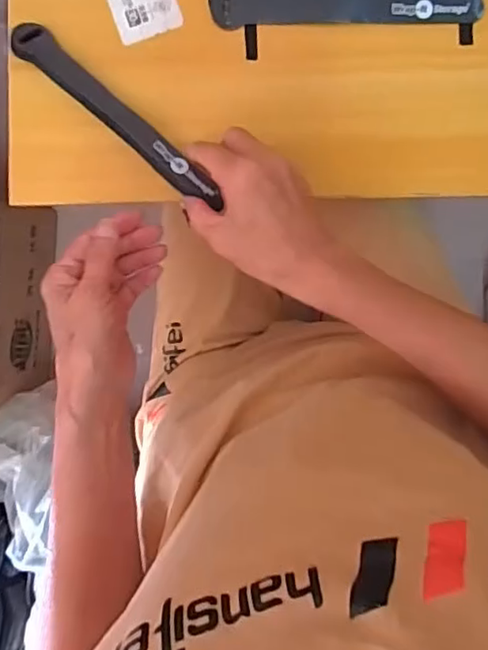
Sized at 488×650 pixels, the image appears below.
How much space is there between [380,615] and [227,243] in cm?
20.9

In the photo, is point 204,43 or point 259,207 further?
point 204,43

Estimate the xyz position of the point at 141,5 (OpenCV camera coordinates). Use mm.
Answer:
(-78, -241, 399)

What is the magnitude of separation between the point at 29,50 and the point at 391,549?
1.286 feet

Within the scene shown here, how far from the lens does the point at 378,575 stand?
24.2 centimetres

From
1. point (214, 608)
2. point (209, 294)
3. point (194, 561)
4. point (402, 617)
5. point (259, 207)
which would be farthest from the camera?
point (209, 294)

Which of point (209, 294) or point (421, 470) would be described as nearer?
point (421, 470)

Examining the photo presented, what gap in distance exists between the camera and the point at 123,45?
0.400 meters

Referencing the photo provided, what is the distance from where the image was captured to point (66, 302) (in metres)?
0.368

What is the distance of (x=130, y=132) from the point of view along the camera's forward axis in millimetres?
394

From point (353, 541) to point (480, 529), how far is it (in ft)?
0.174

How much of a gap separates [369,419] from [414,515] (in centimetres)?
8.0

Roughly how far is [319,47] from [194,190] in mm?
145

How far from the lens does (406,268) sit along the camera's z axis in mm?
493

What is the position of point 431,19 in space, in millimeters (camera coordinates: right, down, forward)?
(140, -229, 392)

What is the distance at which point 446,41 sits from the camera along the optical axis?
0.394 m

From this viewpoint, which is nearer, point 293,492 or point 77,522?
point 293,492

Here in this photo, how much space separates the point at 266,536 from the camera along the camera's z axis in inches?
10.94

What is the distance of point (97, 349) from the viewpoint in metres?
0.362

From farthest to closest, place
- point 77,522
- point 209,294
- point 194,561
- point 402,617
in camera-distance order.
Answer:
1. point 209,294
2. point 77,522
3. point 194,561
4. point 402,617

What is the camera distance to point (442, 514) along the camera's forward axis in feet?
0.854

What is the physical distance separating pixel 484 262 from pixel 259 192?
0.674m

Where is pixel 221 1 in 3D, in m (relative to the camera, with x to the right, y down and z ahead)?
(-0.017, -0.242, 0.394)
